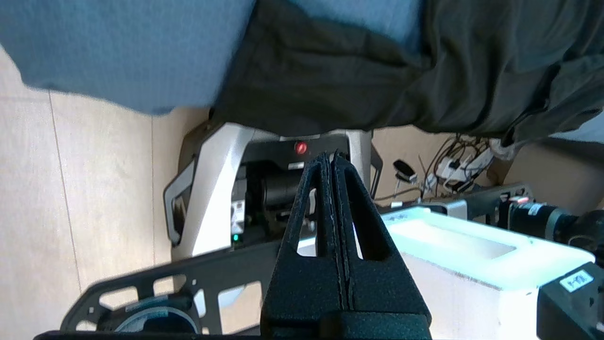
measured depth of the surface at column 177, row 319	32 cm.
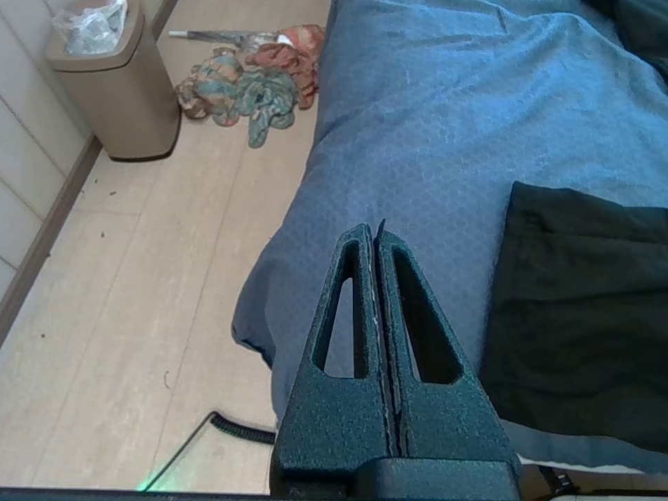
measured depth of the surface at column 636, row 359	30 cm.
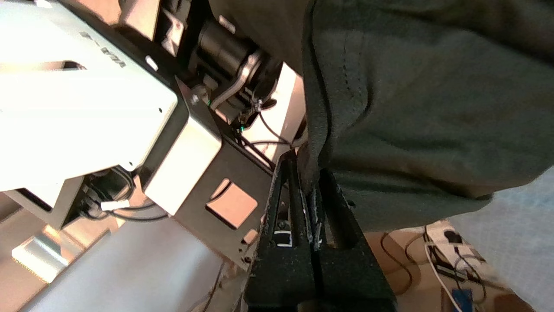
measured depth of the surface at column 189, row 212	37 cm.
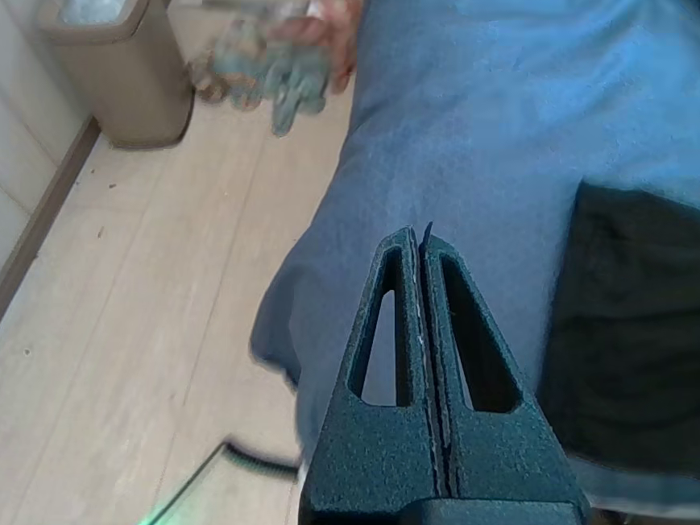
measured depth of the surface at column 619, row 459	32 cm.
